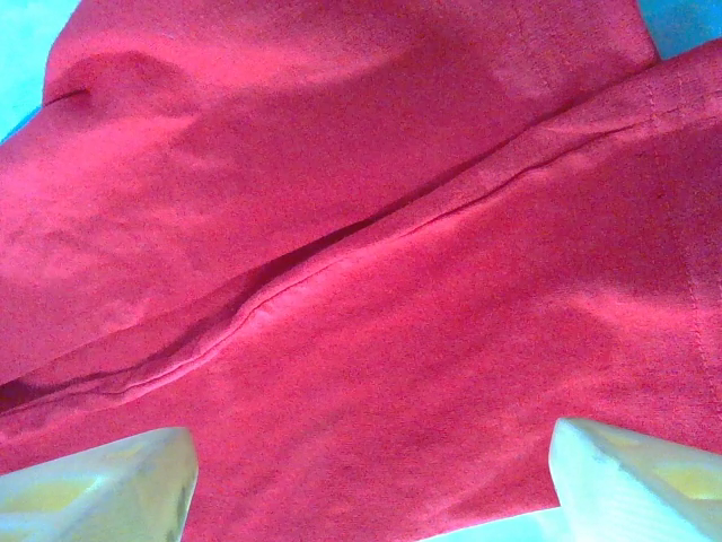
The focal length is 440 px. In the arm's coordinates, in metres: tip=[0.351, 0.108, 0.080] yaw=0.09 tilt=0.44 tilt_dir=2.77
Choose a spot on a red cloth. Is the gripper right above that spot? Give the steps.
Red cloth: at (357, 242)
Going straight down, the gripper lands at: (443, 334)
Gap right in the image ≈ -0.030 m
Gap up in the image ≈ 0.032 m
Image right, in the arm's axes = (cos(yaw), sin(yaw)) = (cos(0.09), sin(0.09)) = (0.996, 0.090)
Image up, in the arm's axes = (-sin(yaw), cos(yaw)) = (-0.090, 0.996)
Move = gap right × image right + gap up × image up = -0.030 × (0.996, 0.090) + 0.032 × (-0.090, 0.996) = (-0.033, 0.029) m
Target = tip + move = (0.351, 0.108) + (-0.033, 0.029) = (0.318, 0.137) m
Length of the move = √((-0.033)² + 0.029²) = 0.044 m
Lined up (within 0.02 m)? 0.044 ≥ 0.02, so no
